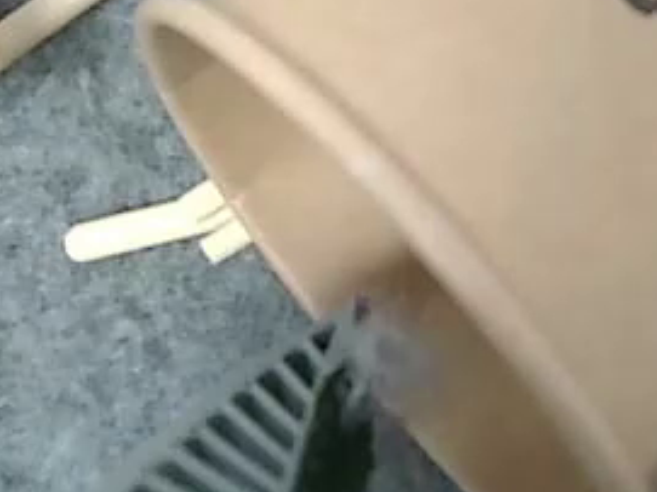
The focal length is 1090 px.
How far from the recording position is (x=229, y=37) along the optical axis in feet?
0.278

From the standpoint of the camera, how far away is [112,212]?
0.542ft

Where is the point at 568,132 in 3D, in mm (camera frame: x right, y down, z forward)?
(19, -9, 84)

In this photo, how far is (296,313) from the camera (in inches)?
6.31

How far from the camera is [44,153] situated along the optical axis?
0.168 m

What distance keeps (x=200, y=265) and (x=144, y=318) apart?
11 millimetres

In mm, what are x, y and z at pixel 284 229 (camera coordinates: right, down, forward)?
(-5, -2, 138)

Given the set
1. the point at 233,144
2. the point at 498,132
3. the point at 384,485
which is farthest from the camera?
the point at 384,485

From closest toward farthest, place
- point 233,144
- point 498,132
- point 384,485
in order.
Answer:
point 498,132 → point 233,144 → point 384,485

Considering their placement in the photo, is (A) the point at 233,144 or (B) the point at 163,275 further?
(B) the point at 163,275

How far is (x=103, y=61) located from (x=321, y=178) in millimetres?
50

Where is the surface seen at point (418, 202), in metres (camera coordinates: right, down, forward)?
(0.006, -0.003, 0.079)

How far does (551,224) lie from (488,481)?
0.057m

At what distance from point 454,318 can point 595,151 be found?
0.180 ft

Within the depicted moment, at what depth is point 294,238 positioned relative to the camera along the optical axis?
0.138 meters

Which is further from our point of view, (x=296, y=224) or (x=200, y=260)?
(x=200, y=260)

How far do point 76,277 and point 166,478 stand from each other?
68mm

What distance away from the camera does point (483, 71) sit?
0.084 m

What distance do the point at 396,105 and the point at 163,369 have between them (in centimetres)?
8.8

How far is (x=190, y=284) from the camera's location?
16.2cm

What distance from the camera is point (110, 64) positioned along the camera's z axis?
0.169 meters

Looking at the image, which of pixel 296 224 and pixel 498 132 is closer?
pixel 498 132

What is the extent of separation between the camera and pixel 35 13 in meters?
0.168
